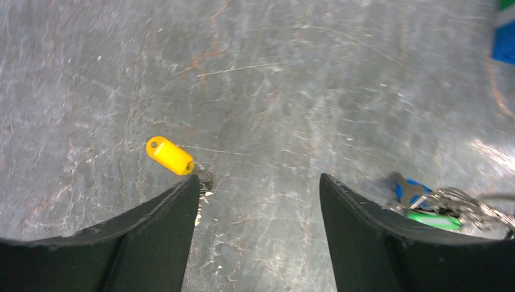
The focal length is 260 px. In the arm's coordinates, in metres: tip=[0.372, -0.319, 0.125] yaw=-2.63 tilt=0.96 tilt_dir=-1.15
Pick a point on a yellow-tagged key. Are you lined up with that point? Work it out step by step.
Yellow-tagged key: at (172, 157)
Spot straight below the gripper: (244, 173)
Gap right in the image ≈ -0.068 m
Gap up in the image ≈ 0.016 m
Image right, in the arm's axes = (cos(yaw), sin(yaw)) = (cos(-2.63), sin(-2.63)) = (-0.872, -0.490)
Image up, in the arm's axes = (-sin(yaw), cos(yaw)) = (0.490, -0.872)
Move = gap right * image right + gap up * image up = -0.068 * (-0.872, -0.490) + 0.016 * (0.490, -0.872) = (0.067, 0.019) m
Target = tip + move = (0.372, -0.319) + (0.067, 0.019) = (0.439, -0.300) m
Length of the move = sqrt(0.067^2 + 0.019^2) = 0.070 m
Lined up (within 0.02 m)? 0.070 >= 0.02, so no
